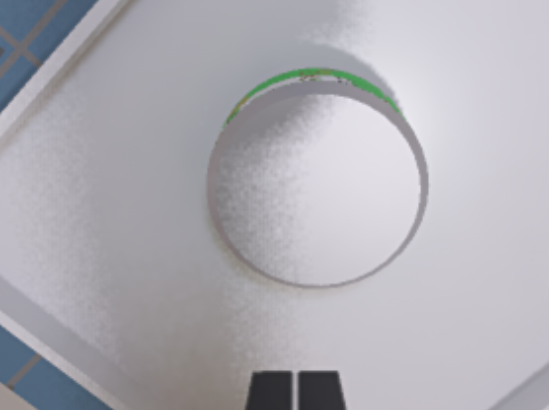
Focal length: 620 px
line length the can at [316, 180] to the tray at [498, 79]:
3.5 in
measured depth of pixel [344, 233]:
9.4 in
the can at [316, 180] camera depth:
9.1 in
